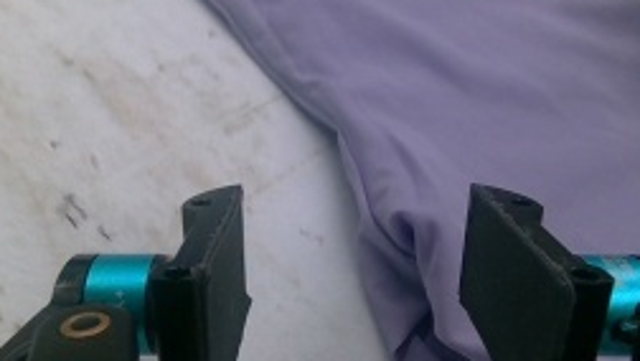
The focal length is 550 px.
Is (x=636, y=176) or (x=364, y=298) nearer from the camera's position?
(x=364, y=298)

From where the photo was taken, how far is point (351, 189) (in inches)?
6.34

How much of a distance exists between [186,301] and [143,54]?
0.388 ft

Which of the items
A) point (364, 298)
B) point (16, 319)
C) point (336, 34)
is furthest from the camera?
point (336, 34)

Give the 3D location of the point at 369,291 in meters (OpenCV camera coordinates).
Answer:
(0.013, 0.028, 0.140)

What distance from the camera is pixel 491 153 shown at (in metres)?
0.191

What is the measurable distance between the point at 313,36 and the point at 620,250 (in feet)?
0.407

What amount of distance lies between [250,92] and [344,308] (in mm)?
76

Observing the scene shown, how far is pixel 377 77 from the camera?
0.190 metres

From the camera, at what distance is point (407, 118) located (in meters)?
0.183

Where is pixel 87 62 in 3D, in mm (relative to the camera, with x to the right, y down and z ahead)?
(-67, -34, 160)

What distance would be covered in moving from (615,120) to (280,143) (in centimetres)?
15.0

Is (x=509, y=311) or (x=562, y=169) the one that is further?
(x=562, y=169)

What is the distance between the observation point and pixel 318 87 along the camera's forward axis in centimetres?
17.5

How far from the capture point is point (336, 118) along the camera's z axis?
168 mm

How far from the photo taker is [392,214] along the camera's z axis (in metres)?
0.139

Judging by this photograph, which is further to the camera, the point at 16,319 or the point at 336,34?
the point at 336,34

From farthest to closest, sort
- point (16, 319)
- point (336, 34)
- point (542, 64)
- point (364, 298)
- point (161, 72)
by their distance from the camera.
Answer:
1. point (542, 64)
2. point (336, 34)
3. point (161, 72)
4. point (364, 298)
5. point (16, 319)

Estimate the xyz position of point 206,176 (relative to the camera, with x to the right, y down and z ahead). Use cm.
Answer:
(-3.0, -0.1, 14.7)

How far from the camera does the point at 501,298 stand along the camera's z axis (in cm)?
9.0

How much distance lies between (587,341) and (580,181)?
0.140 metres

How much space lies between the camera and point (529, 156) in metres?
0.197

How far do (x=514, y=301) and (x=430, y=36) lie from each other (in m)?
0.148
